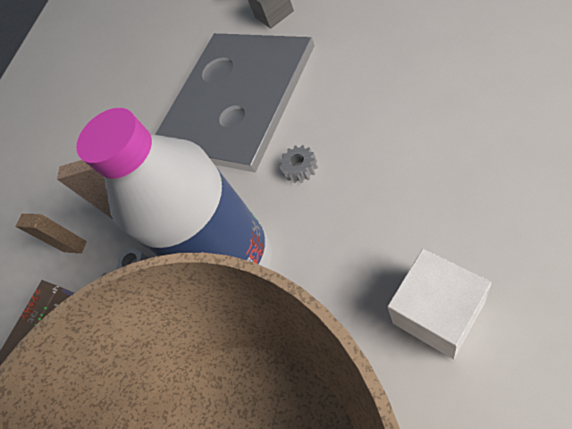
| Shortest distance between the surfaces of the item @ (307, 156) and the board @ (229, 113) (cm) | 2.1 |
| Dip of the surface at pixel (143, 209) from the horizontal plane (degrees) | 60 |
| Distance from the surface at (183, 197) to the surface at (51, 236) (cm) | 17.4 |
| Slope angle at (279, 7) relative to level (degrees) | 90 |
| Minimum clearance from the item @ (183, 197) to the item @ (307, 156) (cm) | 4.0 |
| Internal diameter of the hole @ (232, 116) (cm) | 2.3 |
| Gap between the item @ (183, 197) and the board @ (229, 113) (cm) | 4.1 |
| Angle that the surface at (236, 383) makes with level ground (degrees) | 0 |
